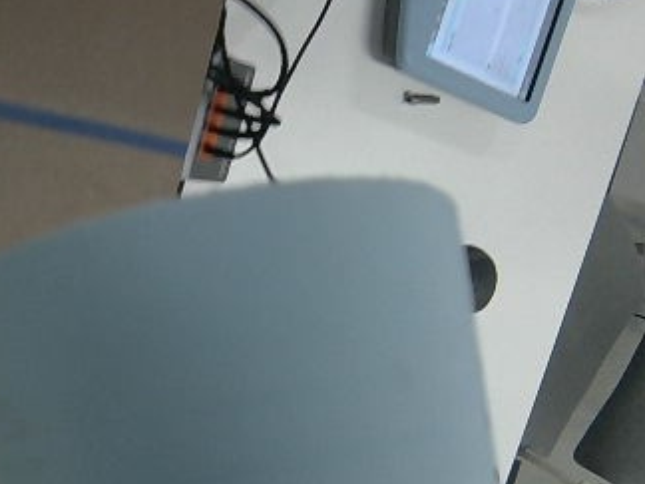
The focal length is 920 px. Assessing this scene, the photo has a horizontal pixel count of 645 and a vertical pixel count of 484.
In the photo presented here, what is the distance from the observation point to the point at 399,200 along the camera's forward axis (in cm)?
11.6

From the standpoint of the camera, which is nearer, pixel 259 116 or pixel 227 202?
pixel 227 202

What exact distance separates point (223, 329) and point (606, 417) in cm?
196.6

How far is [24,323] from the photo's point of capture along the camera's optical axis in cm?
10.6

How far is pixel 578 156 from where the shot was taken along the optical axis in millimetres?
1056

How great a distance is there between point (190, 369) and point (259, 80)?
60.5cm

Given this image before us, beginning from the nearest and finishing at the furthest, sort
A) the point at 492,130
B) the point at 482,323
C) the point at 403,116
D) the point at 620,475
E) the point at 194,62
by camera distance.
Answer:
1. the point at 194,62
2. the point at 403,116
3. the point at 492,130
4. the point at 482,323
5. the point at 620,475

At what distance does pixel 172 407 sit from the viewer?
0.330 feet

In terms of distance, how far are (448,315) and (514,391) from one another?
1.028 meters

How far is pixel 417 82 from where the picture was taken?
836 mm

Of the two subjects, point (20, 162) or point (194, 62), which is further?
point (194, 62)

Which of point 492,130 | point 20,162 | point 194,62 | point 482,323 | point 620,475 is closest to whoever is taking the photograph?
point 20,162

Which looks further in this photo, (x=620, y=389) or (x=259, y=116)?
(x=620, y=389)

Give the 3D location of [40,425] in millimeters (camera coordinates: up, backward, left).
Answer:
(-22, -105, 33)

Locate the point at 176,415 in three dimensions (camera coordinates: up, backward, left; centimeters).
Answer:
(-1.9, -10.1, 1.6)

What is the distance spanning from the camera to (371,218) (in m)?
0.111

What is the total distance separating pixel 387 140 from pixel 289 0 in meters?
0.178

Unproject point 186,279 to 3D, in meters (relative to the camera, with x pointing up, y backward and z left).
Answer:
(-0.004, -0.102, 0.015)

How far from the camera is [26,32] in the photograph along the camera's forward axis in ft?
1.510

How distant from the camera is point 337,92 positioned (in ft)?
2.534

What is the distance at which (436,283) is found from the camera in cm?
12.0

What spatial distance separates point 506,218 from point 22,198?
2.038 feet
